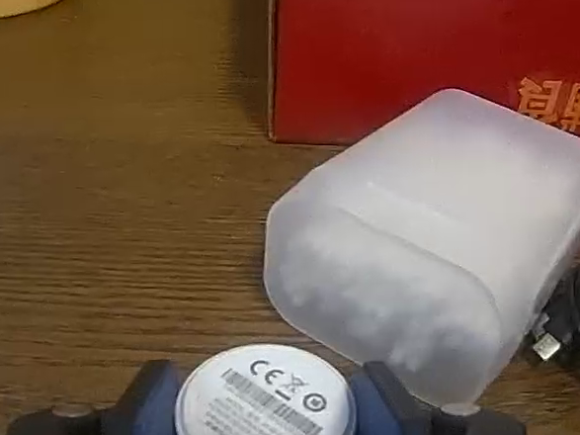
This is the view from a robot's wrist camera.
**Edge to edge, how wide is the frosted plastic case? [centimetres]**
6.4

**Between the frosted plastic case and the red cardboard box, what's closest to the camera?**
frosted plastic case

